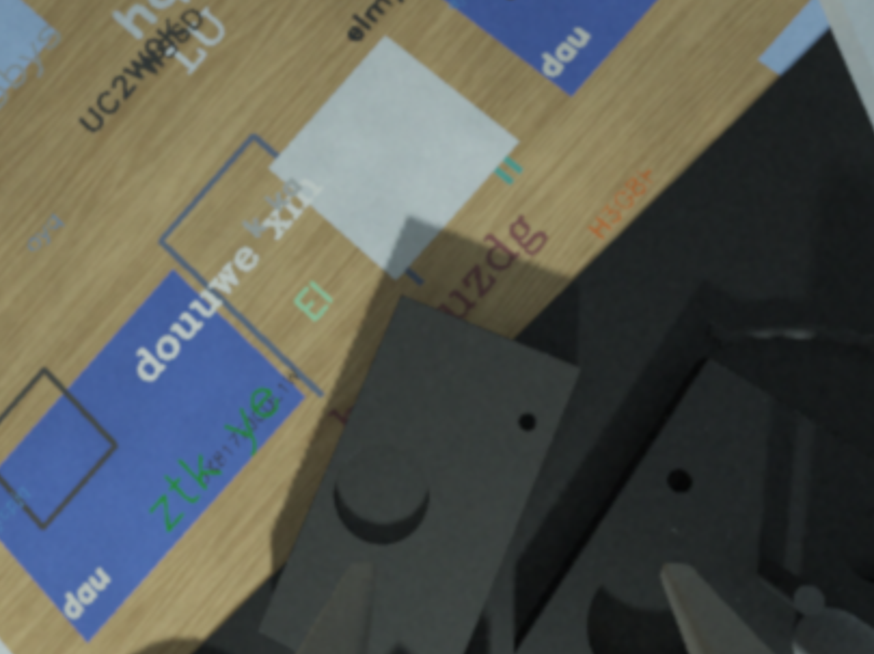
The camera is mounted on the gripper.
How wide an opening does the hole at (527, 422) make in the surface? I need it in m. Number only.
0.007
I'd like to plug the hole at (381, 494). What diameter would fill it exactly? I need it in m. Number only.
0.039
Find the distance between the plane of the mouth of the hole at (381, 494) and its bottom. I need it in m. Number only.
0.004
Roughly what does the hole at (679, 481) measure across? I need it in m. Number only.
0.009
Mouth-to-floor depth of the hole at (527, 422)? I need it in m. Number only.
0.007
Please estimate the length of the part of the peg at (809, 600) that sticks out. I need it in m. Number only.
0.028
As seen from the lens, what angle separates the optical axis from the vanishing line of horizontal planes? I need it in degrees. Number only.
80
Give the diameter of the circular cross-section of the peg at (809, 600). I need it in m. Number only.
0.009
